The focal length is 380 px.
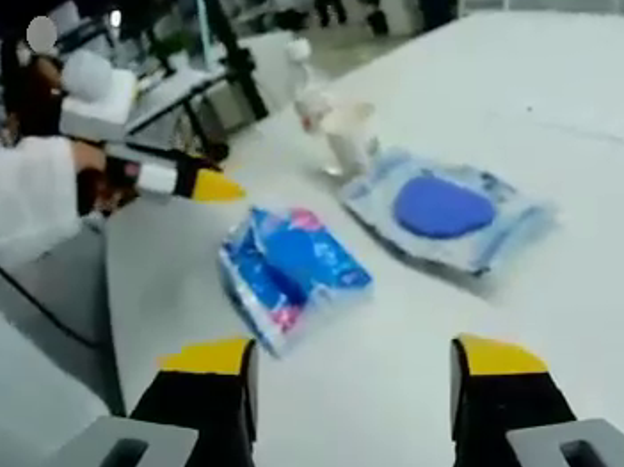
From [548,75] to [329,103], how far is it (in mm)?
370

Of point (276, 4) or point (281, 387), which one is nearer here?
point (281, 387)

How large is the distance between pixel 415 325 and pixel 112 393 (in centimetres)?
33.0

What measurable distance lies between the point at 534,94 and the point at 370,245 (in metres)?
0.35

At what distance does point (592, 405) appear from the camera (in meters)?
0.16

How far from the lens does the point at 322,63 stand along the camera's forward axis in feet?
12.99

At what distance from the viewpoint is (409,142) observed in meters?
0.48

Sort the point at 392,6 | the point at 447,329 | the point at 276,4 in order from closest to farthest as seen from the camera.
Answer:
the point at 447,329 < the point at 392,6 < the point at 276,4

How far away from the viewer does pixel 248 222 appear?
37.6 centimetres

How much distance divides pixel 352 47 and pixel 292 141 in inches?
161.58

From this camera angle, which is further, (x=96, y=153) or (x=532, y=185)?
(x=532, y=185)

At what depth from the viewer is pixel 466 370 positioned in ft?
0.29

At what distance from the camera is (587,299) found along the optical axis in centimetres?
21.6

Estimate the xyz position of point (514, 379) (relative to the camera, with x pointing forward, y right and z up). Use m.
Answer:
(0.078, 0.048, -0.038)

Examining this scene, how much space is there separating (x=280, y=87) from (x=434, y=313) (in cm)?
203.1

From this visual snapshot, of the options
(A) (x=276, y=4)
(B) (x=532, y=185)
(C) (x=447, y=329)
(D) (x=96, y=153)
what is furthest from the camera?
(A) (x=276, y=4)

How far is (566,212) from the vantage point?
0.28 metres

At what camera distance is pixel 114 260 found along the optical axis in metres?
0.54

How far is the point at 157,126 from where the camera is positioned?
66.2 cm

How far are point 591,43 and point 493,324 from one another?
64.1 centimetres

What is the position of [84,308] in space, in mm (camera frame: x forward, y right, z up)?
(452, -318, -116)

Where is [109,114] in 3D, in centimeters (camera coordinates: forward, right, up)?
(27.1, -17.3, 9.2)

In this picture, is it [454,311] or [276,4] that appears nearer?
[454,311]
